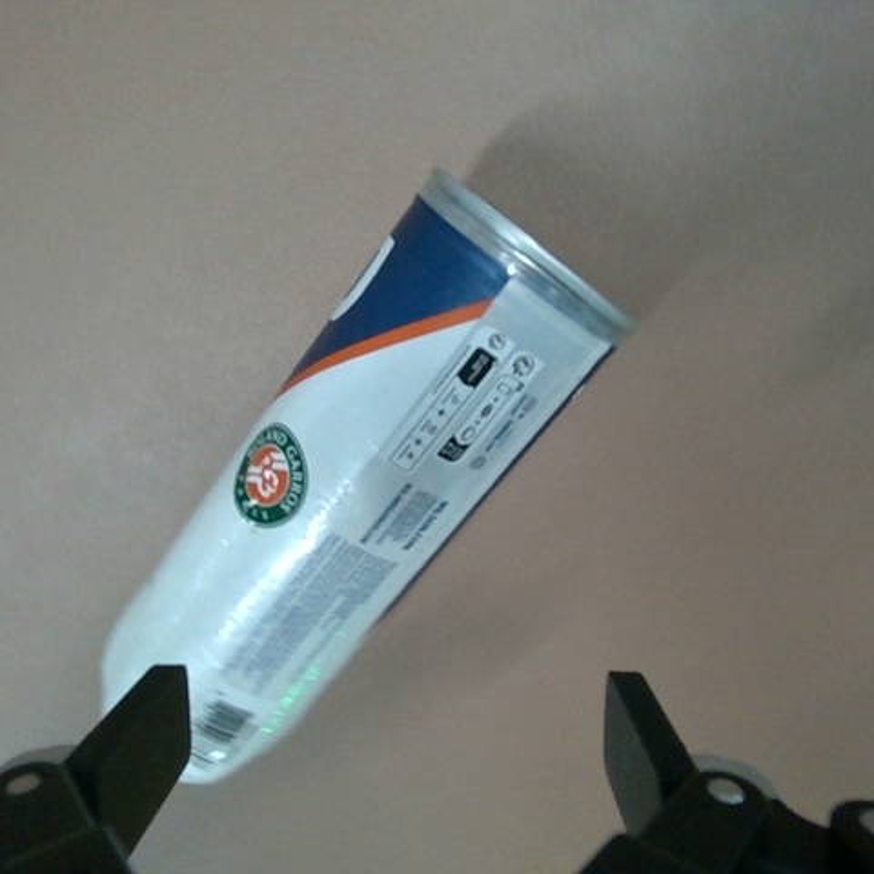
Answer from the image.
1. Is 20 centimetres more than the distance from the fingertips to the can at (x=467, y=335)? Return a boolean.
true
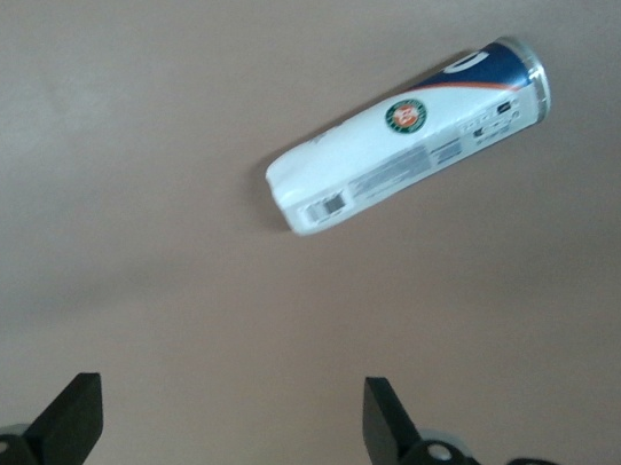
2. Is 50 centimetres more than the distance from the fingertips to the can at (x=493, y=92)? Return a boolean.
true
